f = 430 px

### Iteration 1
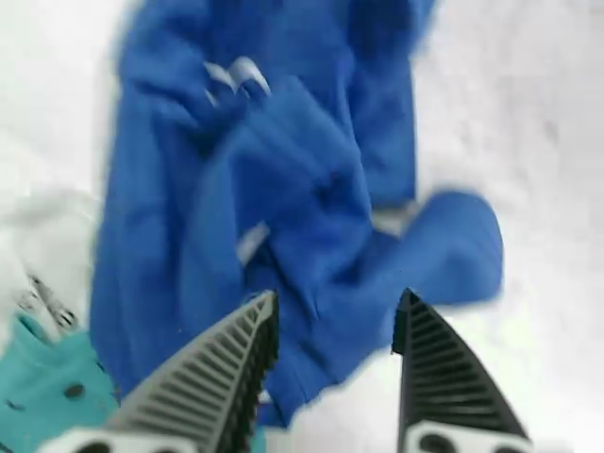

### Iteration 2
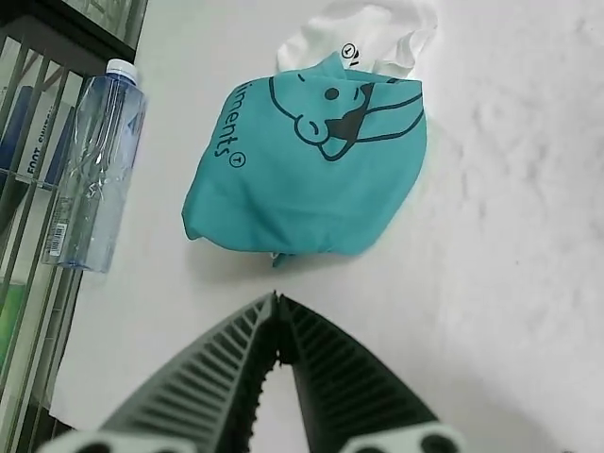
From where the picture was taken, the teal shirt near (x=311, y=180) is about 29.5 cm away.
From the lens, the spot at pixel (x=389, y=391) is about 8.8 cm away.
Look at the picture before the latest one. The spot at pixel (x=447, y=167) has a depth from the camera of 19.6 cm.
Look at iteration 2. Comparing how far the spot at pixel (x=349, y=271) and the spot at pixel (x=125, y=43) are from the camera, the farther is the spot at pixel (x=125, y=43).
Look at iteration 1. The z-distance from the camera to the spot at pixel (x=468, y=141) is 19.1 cm.
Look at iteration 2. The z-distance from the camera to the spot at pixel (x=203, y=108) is 44.2 cm.
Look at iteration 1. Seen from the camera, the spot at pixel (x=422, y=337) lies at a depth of 10.5 cm.
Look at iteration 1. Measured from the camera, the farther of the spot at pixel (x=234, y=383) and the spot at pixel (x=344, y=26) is the spot at pixel (x=344, y=26).
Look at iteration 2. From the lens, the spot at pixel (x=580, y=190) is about 24.2 cm away.
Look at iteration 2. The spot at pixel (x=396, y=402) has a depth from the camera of 8.5 cm.
